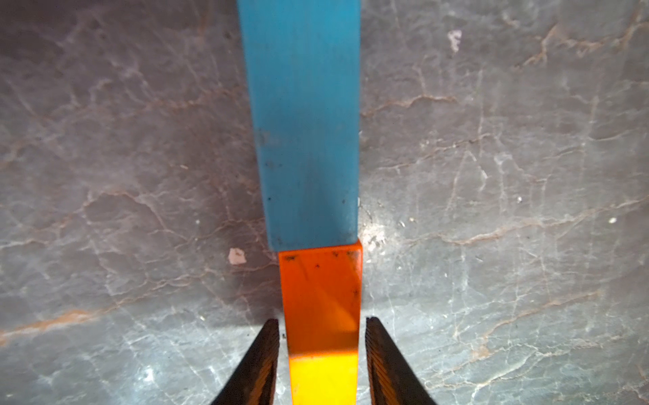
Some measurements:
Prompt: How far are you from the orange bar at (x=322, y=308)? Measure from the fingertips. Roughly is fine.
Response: 2 centimeters

